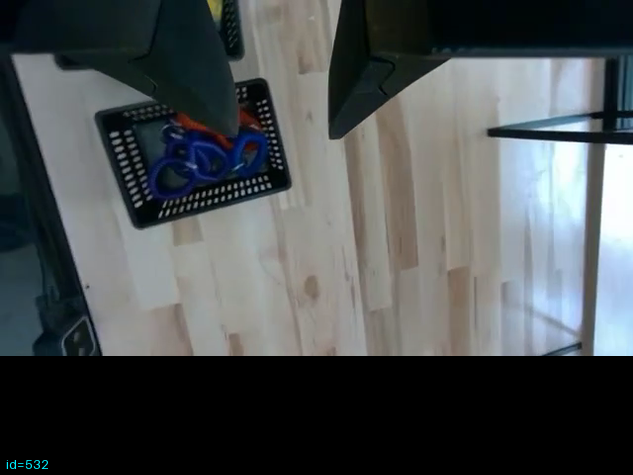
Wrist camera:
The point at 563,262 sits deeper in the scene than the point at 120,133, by eight inches.
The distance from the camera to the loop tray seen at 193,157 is thirteen inches.
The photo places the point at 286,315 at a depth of sixteen inches.
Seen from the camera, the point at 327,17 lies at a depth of fourteen inches.
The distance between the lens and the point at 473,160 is seventeen inches.
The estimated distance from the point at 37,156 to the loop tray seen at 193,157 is six inches.
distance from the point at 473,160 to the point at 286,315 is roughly thirteen inches
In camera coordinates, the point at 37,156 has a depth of thirteen inches.
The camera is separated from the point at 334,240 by sixteen inches.
